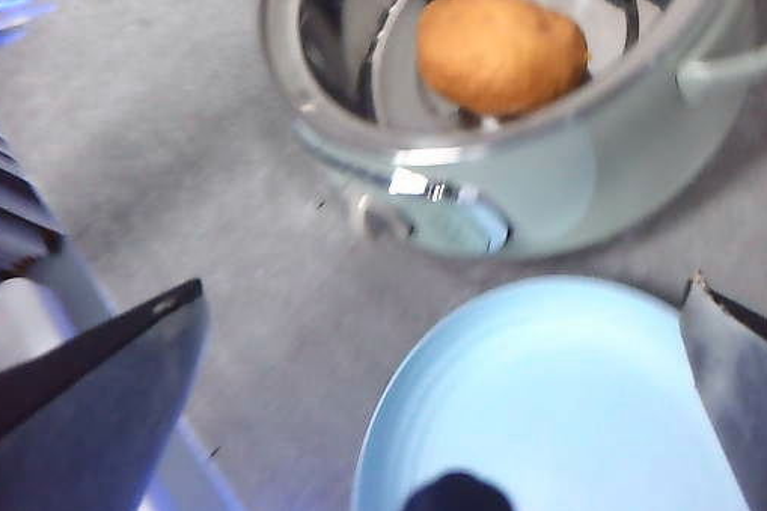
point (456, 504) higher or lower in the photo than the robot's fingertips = lower
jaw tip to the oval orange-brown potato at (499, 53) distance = 8.3 in
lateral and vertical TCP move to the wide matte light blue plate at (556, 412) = 2.2 in right, then 6.5 in down
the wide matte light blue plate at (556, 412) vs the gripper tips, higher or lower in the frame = lower
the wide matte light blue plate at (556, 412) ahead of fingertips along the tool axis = 6.2 in
